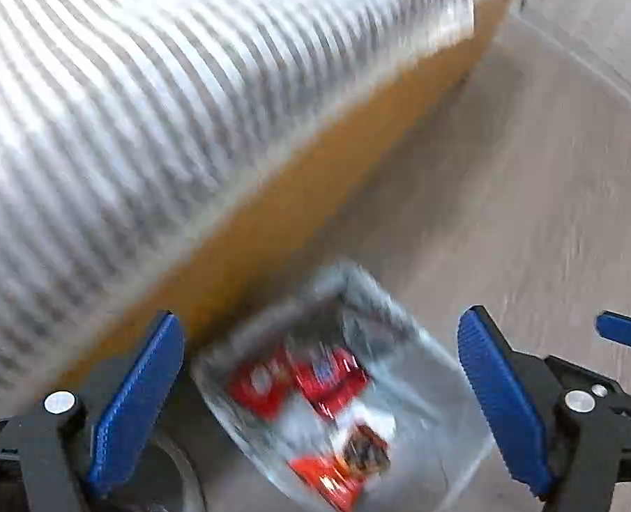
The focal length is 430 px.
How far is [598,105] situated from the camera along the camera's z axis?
39.11 inches

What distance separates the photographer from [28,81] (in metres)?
0.166

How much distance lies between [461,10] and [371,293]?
31.2cm

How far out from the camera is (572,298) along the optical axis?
28.29 inches

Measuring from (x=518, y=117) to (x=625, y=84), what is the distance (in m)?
0.523

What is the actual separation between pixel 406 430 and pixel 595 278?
1.704ft

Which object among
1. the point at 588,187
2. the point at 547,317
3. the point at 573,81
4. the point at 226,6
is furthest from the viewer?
the point at 573,81

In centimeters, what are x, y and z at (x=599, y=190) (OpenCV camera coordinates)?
(67.0, -13.4, 84.5)

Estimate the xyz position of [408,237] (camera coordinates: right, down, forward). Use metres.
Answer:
(0.159, -0.030, 0.728)

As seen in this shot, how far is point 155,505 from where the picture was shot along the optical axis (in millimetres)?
444

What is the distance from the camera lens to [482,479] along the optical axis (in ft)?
1.861

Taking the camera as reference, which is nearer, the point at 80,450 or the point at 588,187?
the point at 80,450

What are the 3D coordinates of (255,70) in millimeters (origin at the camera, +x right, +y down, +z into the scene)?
(-31, -95, 206)

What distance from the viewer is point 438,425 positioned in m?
0.529

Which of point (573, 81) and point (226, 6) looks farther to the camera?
point (573, 81)

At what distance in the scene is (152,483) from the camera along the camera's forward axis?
45.9 cm

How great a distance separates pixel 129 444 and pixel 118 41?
0.645 feet

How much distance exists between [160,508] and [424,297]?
504 mm

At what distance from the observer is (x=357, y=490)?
1.601 feet

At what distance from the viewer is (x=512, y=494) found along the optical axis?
559mm

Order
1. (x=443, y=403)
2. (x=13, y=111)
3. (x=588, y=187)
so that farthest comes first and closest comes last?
(x=588, y=187), (x=443, y=403), (x=13, y=111)

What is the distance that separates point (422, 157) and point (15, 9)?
2.434 feet

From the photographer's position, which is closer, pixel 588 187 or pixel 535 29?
pixel 588 187
